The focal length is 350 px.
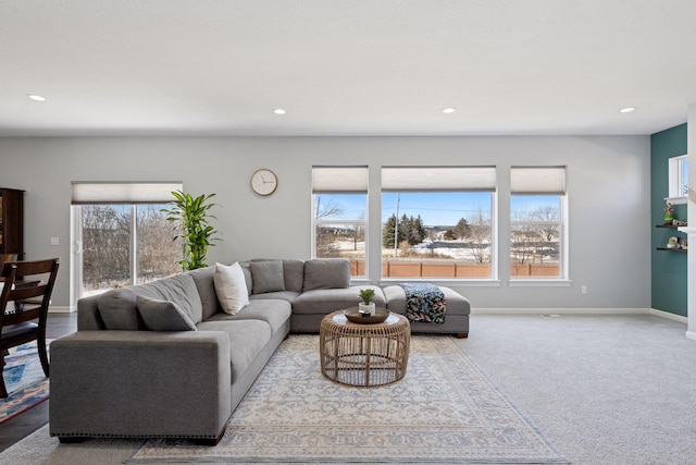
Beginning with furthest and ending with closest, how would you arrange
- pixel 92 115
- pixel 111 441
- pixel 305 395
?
pixel 92 115, pixel 305 395, pixel 111 441

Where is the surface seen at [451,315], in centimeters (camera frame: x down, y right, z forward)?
(91, 115, 388)

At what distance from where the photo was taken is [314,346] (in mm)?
3555

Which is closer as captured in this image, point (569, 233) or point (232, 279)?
point (232, 279)

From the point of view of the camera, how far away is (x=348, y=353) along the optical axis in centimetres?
327

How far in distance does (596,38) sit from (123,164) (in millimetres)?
5648

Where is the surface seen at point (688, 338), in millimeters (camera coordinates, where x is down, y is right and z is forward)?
(1148, 3710, 3830)

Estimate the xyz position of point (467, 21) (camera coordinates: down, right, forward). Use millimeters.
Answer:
(-1357, 766, 2264)

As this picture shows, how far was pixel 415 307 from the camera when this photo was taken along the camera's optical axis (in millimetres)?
3896

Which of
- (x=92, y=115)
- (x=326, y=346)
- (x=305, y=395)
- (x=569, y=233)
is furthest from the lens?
(x=569, y=233)

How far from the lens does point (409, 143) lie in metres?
5.06

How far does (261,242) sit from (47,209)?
10.3 feet

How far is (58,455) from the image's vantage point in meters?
1.86

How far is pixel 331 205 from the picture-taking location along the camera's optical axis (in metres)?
5.21

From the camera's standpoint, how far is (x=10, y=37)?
2445mm

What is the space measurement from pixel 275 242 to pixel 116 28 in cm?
317

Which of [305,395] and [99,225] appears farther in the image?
[99,225]

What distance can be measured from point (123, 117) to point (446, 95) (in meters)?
3.70

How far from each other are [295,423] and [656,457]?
1966mm

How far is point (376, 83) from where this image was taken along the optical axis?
3215 millimetres

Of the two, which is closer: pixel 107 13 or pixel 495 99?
pixel 107 13

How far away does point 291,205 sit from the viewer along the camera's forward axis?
5.08 meters

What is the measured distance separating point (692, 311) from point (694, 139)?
6.15 ft
